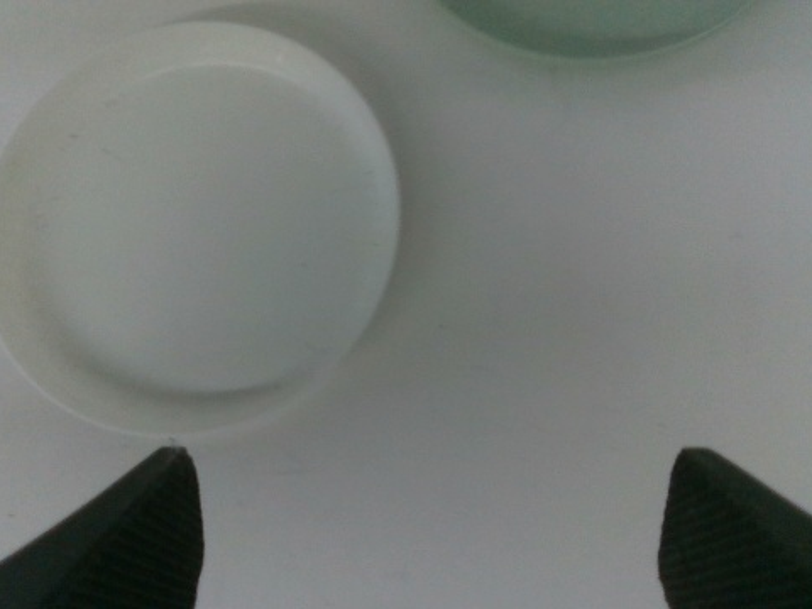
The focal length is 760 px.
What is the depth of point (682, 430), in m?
0.302
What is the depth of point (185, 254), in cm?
34.2
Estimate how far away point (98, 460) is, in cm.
32.2
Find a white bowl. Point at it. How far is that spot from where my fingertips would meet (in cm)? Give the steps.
Where the fingertips would meet: at (425, 514), depth ≈ 11.9 cm
White bowl: at (195, 222), depth ≈ 34.6 cm
Forward = object depth - fingertip depth = 34.6 - 11.9 = 22.7 cm
Right of the fingertips ≈ -9.0 cm
Down from the fingertips ≈ -7.1 cm
Total distance = √(forward² + right² + down²) = √(22.7² + (-9.0)² + (-7.1)²) = 25.4 cm
